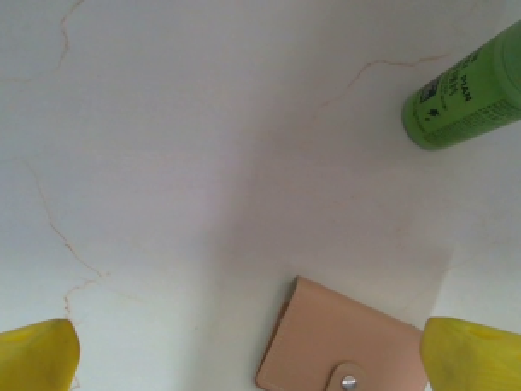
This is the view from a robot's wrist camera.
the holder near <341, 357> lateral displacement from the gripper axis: Right: 6.0 cm.
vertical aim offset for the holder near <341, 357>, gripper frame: Down: 10.4 cm.
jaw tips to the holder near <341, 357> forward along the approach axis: 8.3 cm.
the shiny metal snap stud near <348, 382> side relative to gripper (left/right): Right.
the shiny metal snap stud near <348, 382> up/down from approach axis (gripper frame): Down: 11.5 cm.
